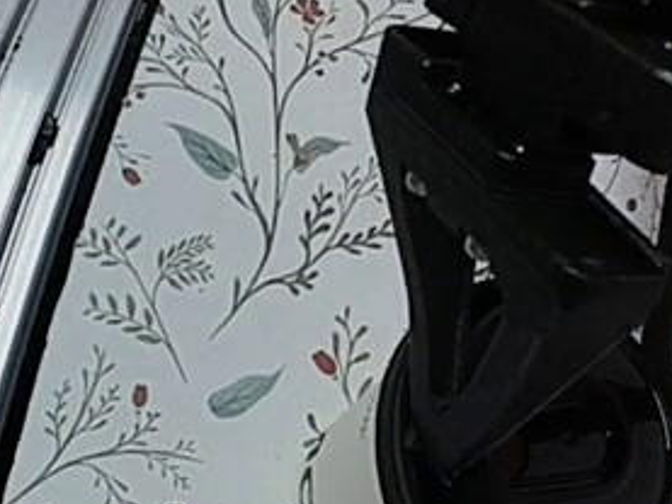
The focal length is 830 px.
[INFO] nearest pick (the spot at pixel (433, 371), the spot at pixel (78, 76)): the spot at pixel (433, 371)
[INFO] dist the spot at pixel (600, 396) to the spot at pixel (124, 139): 21.2 centimeters
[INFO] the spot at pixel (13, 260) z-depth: 29.0 centimeters
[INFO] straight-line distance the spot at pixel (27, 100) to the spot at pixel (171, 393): 13.4 centimeters
